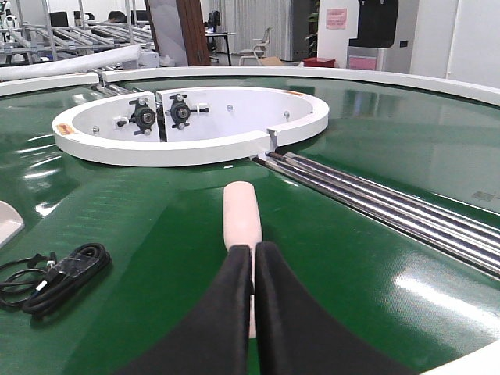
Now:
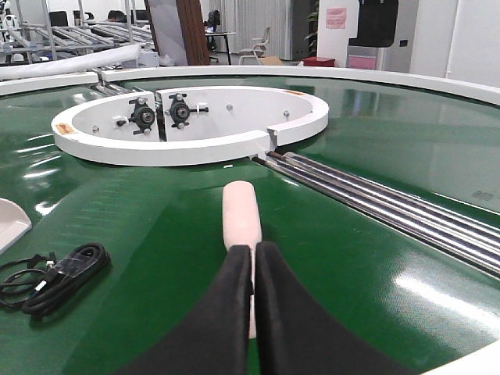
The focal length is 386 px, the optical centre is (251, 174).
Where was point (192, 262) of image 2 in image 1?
[192, 262]
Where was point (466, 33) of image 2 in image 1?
[466, 33]
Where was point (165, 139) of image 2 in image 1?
[165, 139]
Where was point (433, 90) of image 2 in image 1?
[433, 90]
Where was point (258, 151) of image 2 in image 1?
[259, 152]
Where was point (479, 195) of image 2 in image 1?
[479, 196]
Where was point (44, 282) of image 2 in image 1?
[45, 282]
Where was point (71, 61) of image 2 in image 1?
[71, 61]
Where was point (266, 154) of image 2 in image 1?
[267, 154]
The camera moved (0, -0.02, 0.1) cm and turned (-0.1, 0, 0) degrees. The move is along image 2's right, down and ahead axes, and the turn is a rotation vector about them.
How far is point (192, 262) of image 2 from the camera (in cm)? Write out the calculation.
Same point in image 1: (192, 262)
Lens distortion: small
Corrected for the turn = (192, 262) rotated by (0.1, 0, 0) degrees = (192, 261)
Shift in y = 261 - 262 = -1 px, too small to triangulate
Estimated depth ≈ 42.6 cm
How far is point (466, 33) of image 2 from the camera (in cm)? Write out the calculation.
Same point in image 1: (466, 33)
Lens distortion: small
Corrected for the turn = (466, 33) rotated by (0.1, 0, 0) degrees = (466, 32)
Shift in y = 32 - 33 = -1 px, too small to triangulate
Estimated depth ≈ 314.6 cm
